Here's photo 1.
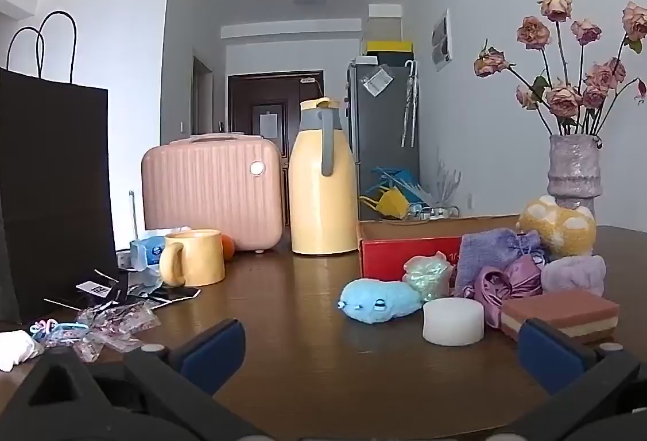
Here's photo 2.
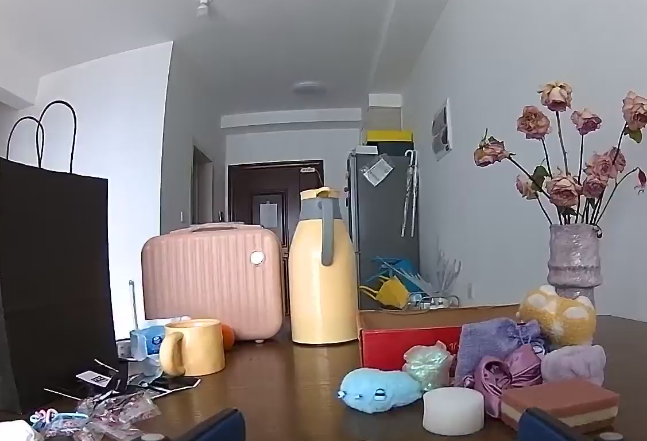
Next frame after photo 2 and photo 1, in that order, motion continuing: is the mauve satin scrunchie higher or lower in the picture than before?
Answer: Higher
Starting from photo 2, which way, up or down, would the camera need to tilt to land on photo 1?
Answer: Down
